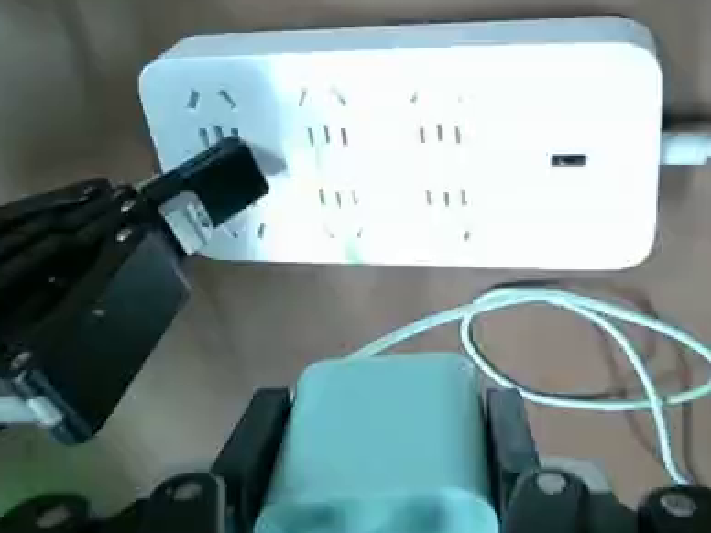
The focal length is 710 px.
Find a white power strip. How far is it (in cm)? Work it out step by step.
Location: (492, 145)
Endpoints: (154, 142), (658, 142)
Span in pixels = 658 - 154 = 504 px
Real span ≈ 18.0 cm
Depth = focal length × real span / span in pixels = 710 × 18.0 / 504 = 25.4 cm
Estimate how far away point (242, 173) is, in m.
0.249
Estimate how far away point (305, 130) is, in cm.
25.0
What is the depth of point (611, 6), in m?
0.241
